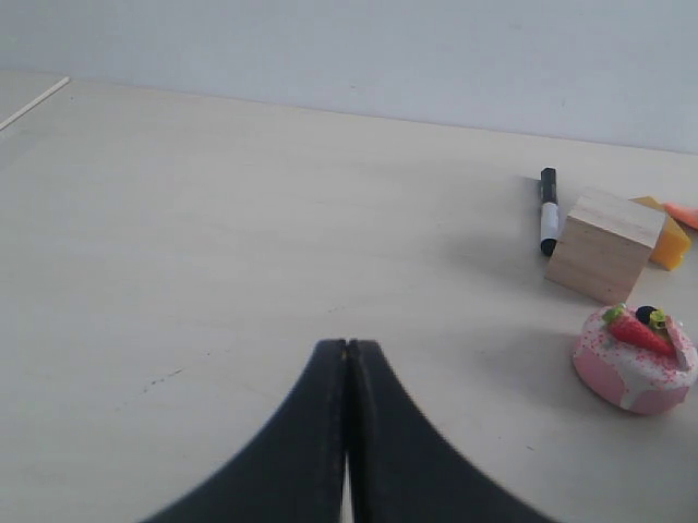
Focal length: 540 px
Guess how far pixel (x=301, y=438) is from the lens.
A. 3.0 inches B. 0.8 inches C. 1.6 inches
A. 3.0 inches
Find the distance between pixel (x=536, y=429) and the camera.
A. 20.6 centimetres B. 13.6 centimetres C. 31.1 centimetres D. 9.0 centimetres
C. 31.1 centimetres
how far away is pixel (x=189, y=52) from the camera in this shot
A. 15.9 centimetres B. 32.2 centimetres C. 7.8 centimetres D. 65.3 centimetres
D. 65.3 centimetres
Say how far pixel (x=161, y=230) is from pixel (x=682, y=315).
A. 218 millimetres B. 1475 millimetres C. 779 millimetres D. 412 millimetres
D. 412 millimetres
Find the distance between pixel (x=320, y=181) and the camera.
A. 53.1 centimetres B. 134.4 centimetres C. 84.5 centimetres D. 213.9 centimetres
A. 53.1 centimetres
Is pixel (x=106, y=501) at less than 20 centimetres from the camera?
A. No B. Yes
A. No
